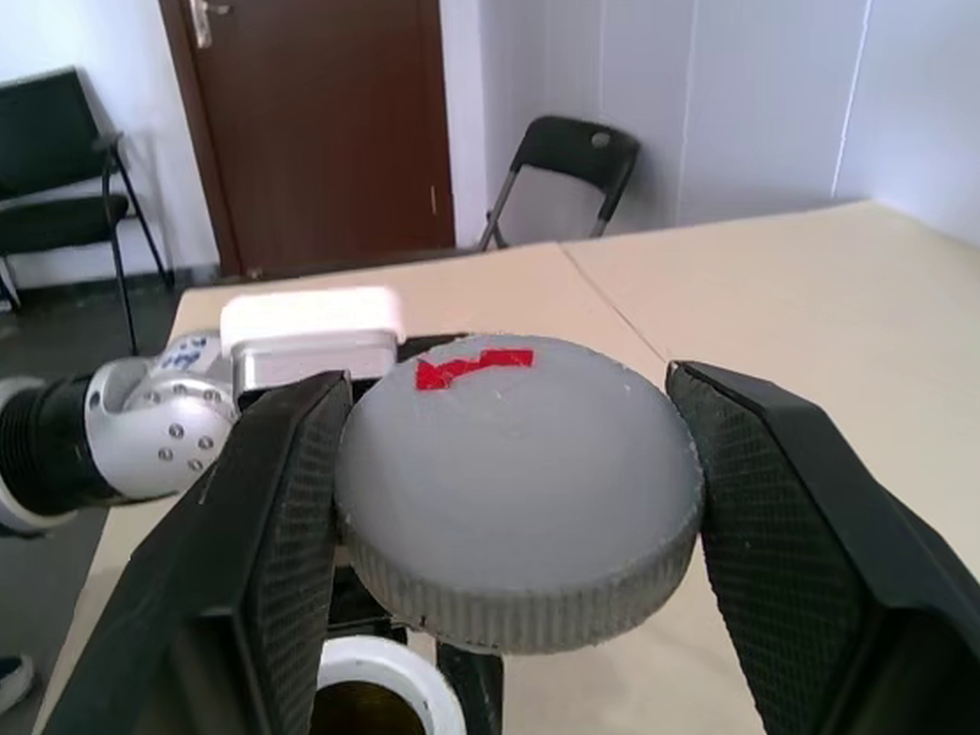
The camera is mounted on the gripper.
1. From this photo, how wide is the grey disc lid @ (522, 503)?
4.5 cm, roughly.
